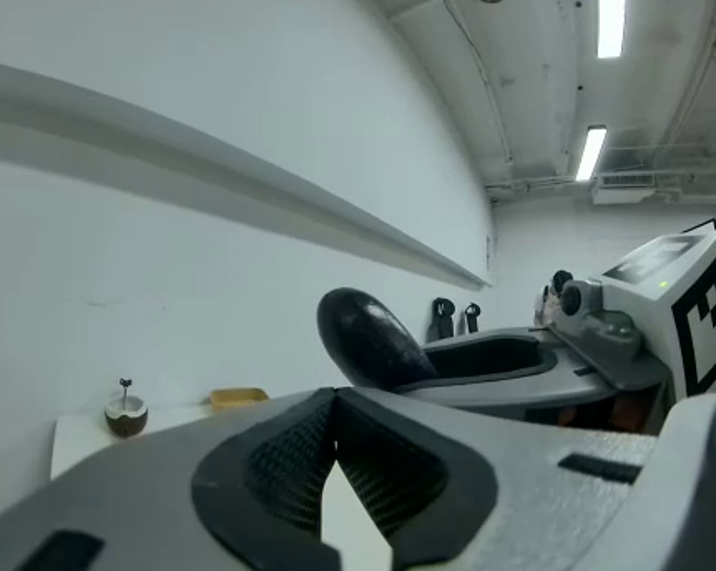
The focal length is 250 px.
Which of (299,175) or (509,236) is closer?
(299,175)

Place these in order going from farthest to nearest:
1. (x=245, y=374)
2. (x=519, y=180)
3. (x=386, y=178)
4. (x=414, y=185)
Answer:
(x=519, y=180)
(x=414, y=185)
(x=386, y=178)
(x=245, y=374)

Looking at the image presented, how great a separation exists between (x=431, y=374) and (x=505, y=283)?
190.01 inches

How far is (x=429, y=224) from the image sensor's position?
5.375 ft

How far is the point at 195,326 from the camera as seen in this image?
0.644 m

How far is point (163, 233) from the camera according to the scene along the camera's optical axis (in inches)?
21.80

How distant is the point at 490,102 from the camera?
77.52 inches

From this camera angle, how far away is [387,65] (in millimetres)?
1228

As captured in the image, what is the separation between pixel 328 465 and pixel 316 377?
1.036 meters

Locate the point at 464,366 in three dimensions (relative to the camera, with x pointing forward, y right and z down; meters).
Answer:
(0.173, 0.076, 0.058)

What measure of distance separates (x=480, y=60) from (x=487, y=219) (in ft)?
8.565

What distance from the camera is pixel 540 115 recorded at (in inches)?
88.83

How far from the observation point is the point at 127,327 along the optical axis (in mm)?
490

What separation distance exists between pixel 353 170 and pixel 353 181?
5.3 cm

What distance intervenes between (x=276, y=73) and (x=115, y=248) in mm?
718

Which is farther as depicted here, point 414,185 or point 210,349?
point 414,185

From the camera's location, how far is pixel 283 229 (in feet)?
2.904

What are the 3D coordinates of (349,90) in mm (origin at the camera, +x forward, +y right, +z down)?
(933, -19, -866)

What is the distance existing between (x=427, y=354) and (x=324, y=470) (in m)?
0.104

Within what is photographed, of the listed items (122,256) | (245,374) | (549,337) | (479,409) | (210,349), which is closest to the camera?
(479,409)

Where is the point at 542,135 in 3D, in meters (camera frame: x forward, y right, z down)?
(2.573, 2.434, -1.870)

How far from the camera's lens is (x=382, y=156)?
1.157 meters

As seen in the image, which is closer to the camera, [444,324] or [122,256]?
[122,256]
